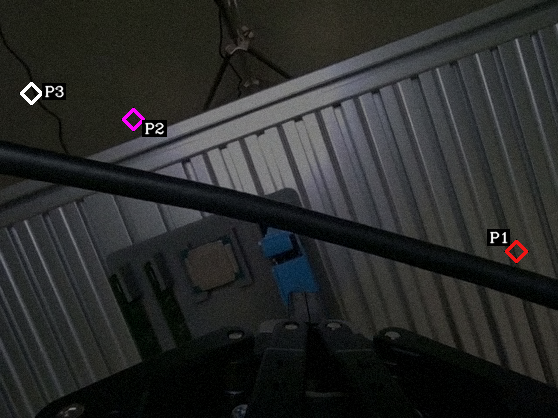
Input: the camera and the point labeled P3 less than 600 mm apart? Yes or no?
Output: no
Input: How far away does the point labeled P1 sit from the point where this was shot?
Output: 349 mm
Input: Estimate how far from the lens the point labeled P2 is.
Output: 1190 mm
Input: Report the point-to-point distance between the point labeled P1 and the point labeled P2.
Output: 1188 mm
